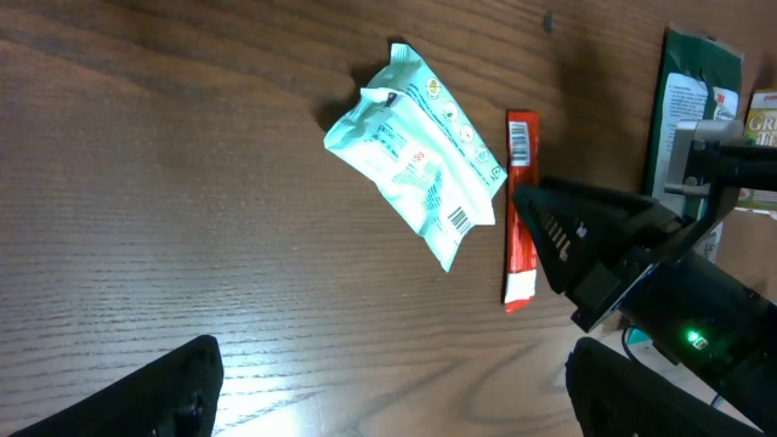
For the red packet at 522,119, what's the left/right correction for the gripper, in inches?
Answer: right: 3.9 inches
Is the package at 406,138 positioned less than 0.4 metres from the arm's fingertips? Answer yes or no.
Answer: yes
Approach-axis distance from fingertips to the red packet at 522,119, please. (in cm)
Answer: 23.0 centimetres
